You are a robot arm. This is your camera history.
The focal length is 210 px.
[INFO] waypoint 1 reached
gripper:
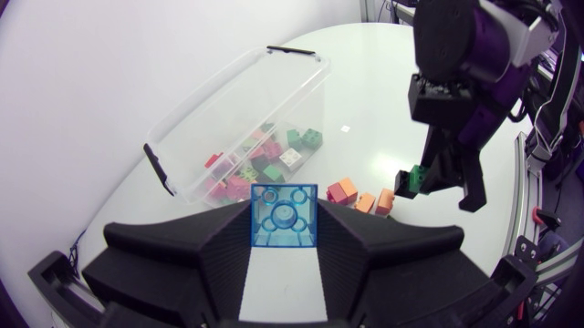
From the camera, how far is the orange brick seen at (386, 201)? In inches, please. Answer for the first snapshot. 10.8
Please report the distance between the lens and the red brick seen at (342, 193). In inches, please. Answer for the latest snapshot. 12.0
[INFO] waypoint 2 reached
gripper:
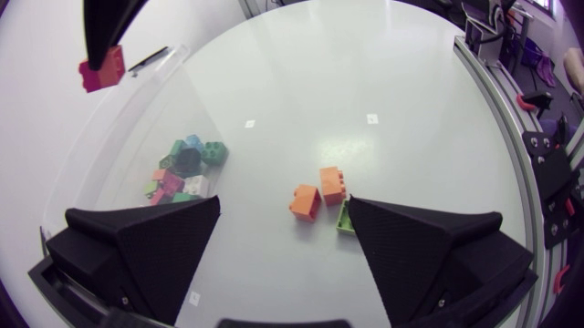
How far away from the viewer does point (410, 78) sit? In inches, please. 11.6
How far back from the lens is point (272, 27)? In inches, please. 24.2
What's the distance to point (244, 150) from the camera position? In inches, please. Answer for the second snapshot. 12.3
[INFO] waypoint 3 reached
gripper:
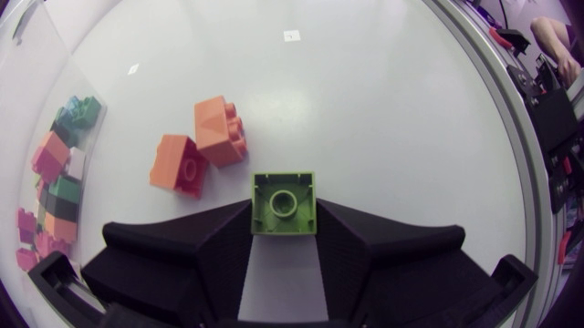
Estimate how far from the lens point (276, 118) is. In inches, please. 5.6
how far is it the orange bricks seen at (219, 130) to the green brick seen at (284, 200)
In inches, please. 2.0
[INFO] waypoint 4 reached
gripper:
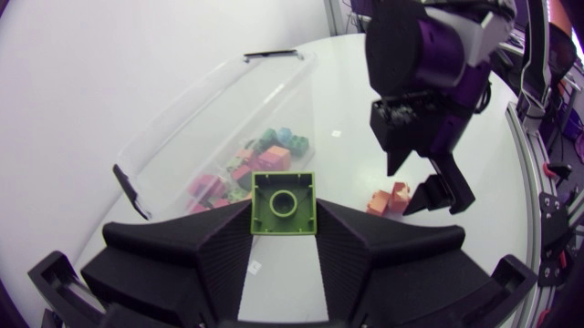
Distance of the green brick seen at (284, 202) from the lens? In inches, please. 4.1
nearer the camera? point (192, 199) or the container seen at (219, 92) point (192, 199)
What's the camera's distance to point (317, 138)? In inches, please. 15.8
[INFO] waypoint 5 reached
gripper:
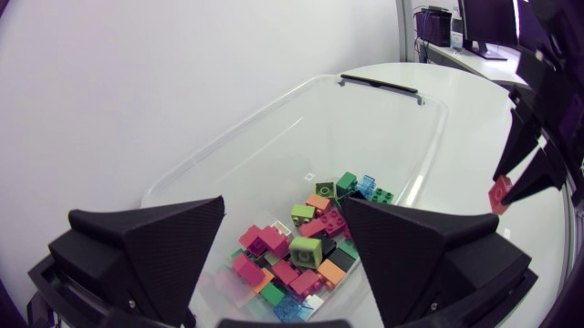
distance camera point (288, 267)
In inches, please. 8.7
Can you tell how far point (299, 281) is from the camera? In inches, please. 7.9
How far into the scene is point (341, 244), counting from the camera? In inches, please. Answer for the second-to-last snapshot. 2.4
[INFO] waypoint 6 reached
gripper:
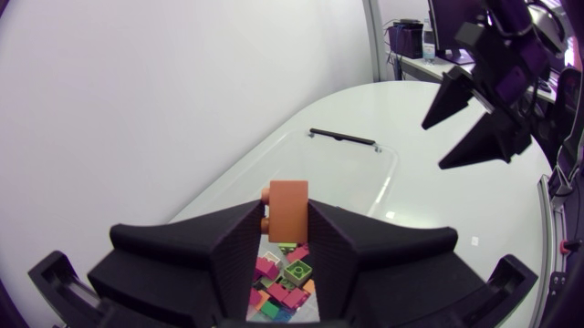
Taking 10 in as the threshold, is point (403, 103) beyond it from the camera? Yes.
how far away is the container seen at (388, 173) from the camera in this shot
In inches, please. 8.4
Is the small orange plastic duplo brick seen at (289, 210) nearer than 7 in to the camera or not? Yes.
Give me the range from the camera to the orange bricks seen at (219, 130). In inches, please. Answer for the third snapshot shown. 4.2
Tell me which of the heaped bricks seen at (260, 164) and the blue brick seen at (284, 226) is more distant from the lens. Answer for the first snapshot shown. heaped bricks
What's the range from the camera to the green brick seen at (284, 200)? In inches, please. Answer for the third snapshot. 4.1
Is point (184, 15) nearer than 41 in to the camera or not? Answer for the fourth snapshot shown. Yes.
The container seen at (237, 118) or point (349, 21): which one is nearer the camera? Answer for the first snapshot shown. container seen at (237, 118)
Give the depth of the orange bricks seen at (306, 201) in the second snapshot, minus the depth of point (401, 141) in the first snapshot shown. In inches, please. -6.5
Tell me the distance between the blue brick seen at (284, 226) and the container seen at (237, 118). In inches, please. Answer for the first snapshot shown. 13.4
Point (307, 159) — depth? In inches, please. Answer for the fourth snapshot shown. 13.9
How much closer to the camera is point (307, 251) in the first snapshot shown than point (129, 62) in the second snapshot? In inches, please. 8.2
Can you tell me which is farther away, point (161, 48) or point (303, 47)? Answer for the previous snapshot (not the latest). point (303, 47)
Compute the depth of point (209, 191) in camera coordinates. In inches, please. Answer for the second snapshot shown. 10.8
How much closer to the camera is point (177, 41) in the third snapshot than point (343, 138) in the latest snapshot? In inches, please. 3.3
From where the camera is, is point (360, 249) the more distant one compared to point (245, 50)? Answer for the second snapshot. No.
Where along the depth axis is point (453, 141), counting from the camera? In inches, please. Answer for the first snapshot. 5.7
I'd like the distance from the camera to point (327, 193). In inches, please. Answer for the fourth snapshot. 12.1
